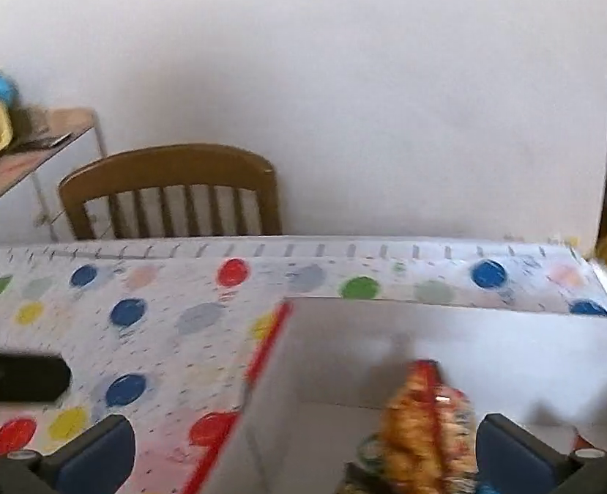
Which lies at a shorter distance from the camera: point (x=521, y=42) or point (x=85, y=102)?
point (x=521, y=42)
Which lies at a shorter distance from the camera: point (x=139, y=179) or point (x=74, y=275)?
point (x=74, y=275)
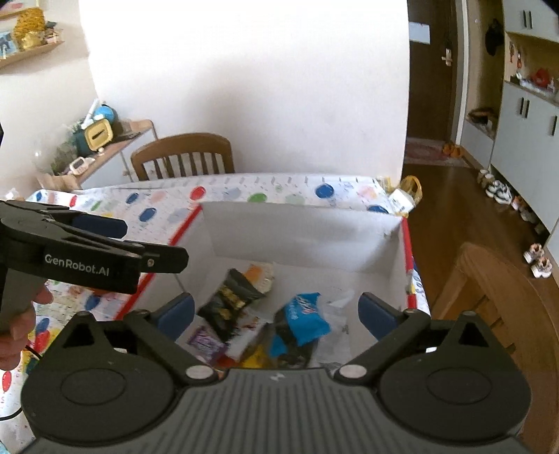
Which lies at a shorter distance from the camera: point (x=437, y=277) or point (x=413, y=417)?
point (x=413, y=417)
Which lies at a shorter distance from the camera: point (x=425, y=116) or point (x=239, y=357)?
point (x=239, y=357)
